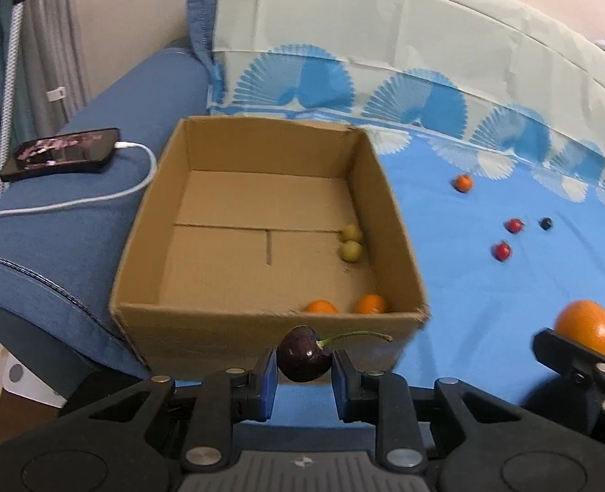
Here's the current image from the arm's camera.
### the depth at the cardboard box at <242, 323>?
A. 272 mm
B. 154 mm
A

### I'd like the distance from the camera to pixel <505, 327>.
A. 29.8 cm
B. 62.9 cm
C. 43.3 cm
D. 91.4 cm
C

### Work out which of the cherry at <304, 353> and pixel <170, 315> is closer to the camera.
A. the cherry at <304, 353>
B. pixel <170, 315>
A

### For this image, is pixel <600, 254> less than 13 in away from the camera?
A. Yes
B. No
B

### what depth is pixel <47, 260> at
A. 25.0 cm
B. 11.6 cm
A

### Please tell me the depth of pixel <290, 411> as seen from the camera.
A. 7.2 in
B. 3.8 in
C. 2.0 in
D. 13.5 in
D

